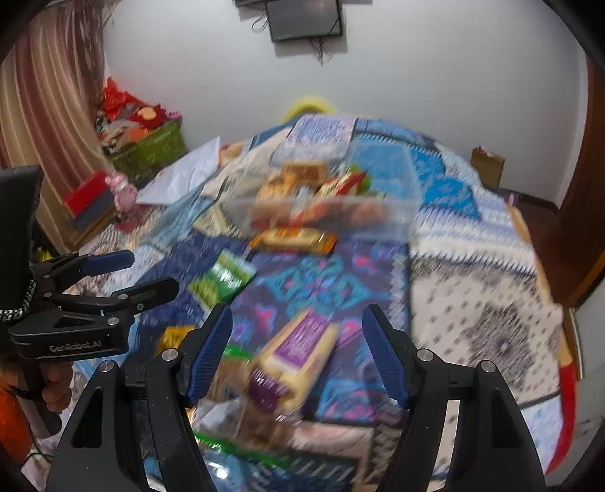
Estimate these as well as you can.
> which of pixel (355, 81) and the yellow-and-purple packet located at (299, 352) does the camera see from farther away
Pixel (355, 81)
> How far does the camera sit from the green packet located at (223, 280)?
About 26.7 centimetres
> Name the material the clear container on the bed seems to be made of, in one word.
Plastic
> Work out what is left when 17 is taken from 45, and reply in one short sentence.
Taking 17 from 45 leaves 28.
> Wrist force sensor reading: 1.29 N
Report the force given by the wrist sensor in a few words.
1.29 N
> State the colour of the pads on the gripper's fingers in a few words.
Dark blue
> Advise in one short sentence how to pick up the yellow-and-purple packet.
Grip it gently by its sides so that the wrapper and its contents aren't crushed.
